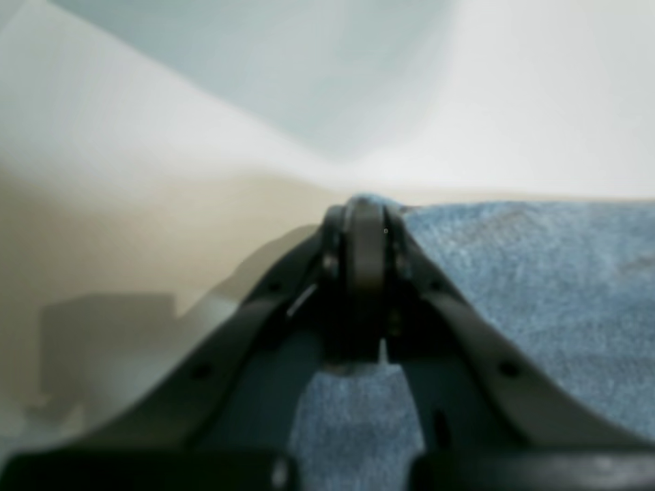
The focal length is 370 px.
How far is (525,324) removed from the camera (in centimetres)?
13.6

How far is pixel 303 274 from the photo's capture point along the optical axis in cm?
9.0

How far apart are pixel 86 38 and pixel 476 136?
0.570 ft

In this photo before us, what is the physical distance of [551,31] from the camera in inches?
6.49

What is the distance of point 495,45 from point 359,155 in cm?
8.2

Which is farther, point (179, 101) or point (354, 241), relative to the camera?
point (179, 101)

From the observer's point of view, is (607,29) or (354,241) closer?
(354,241)

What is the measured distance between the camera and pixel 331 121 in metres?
0.16

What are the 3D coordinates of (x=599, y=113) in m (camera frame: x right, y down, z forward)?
(0.127, -0.062, 0.163)

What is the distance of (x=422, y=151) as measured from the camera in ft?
0.53

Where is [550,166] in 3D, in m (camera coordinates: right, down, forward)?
(0.102, -0.036, 0.161)

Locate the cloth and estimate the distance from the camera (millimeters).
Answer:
(597, 307), 136 millimeters

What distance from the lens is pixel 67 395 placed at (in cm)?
15.7

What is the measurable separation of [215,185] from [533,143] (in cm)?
14.2

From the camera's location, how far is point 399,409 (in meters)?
0.13

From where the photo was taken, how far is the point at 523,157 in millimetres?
162

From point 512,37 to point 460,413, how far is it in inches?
6.81
